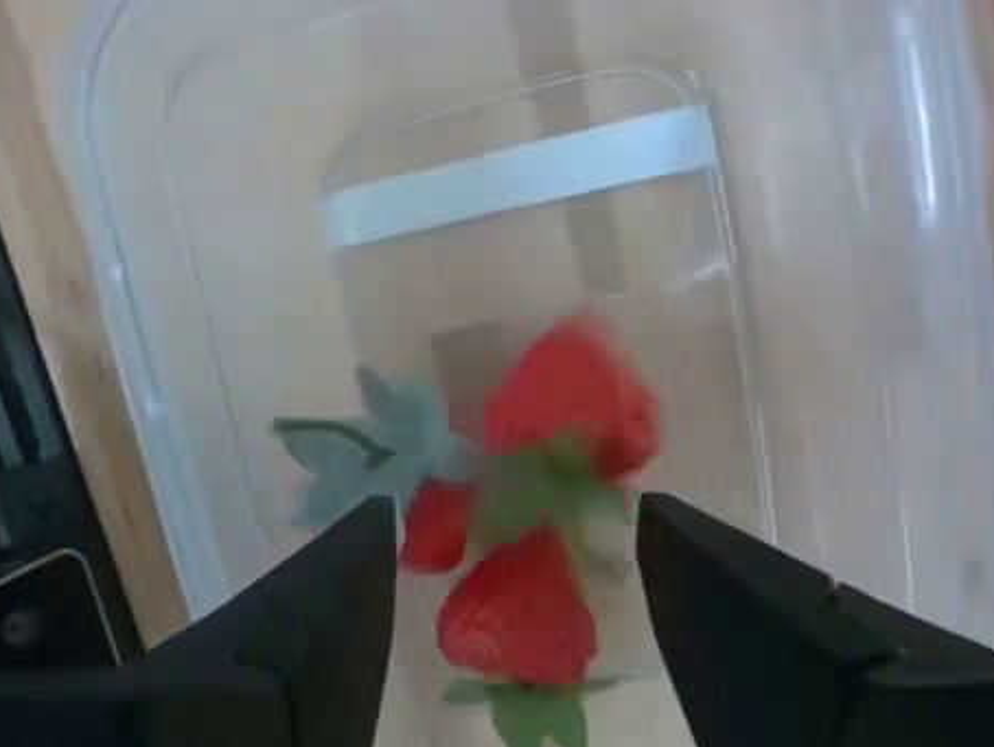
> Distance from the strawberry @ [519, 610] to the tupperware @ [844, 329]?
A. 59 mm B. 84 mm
B
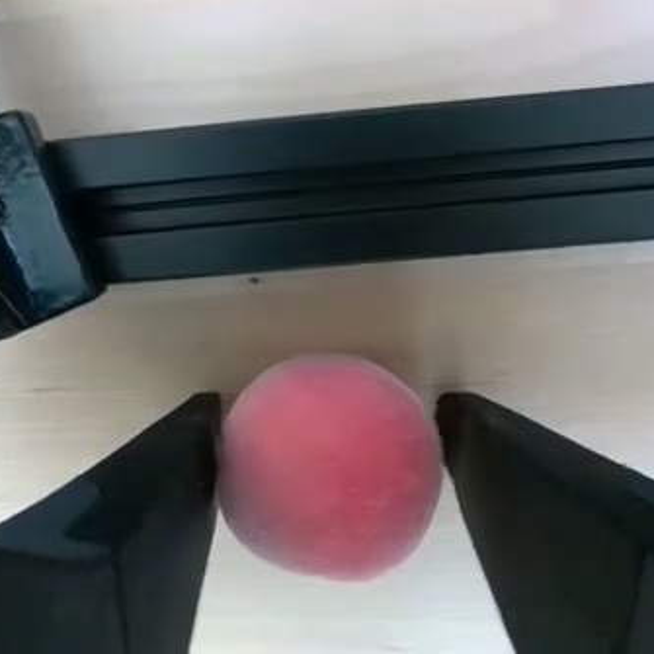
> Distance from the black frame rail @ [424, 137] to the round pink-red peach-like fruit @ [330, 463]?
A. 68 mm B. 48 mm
B
